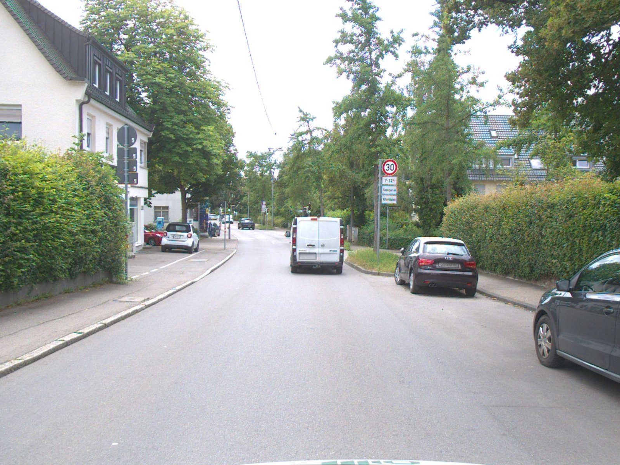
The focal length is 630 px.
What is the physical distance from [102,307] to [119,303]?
2.79 feet

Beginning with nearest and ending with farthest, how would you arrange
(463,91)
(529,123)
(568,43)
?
(568,43) < (529,123) < (463,91)

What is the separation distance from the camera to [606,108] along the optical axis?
30.0ft

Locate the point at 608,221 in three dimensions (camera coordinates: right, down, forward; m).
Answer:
(6.30, -0.23, 12.96)

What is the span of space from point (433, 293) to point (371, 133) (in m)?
13.9

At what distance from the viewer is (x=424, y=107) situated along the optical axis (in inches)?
1322

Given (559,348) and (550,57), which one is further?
(550,57)

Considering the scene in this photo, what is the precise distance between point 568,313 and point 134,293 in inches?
422

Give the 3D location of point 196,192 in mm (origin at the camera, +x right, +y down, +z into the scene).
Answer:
(-9869, -3330, 54965)

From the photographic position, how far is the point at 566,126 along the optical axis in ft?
35.7

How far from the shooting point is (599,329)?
604 centimetres

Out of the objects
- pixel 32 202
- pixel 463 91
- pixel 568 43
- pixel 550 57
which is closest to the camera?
pixel 568 43

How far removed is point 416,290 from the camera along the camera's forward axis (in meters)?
15.8

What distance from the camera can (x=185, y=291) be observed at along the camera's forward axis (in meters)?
16.3

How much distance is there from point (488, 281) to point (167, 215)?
5088cm

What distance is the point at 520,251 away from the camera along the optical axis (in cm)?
1818

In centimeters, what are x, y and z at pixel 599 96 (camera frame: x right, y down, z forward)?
(445, -199, 941)

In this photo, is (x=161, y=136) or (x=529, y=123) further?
(x=161, y=136)

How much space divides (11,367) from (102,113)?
21345 millimetres

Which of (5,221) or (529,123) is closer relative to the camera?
(529,123)

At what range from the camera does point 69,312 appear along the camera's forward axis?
37.4ft

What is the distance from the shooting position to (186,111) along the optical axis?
1531 inches

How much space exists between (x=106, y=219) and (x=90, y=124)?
12.1 m
